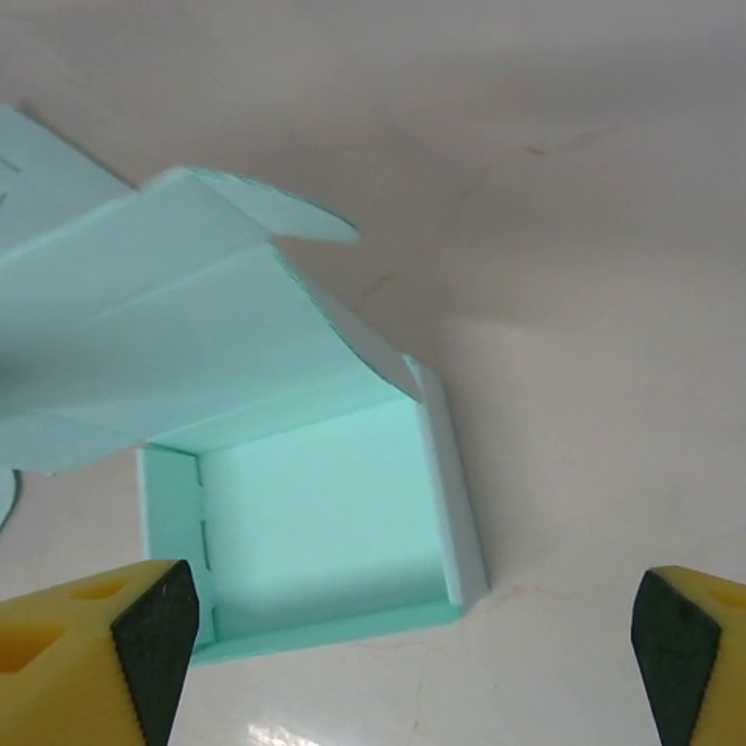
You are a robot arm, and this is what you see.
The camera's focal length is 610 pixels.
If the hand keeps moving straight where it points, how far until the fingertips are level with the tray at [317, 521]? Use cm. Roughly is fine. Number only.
17
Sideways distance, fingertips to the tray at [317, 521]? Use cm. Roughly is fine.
left by 5
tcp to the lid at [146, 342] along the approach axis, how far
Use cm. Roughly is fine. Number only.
12
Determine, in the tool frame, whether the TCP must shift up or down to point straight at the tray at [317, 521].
down
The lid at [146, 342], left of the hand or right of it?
left
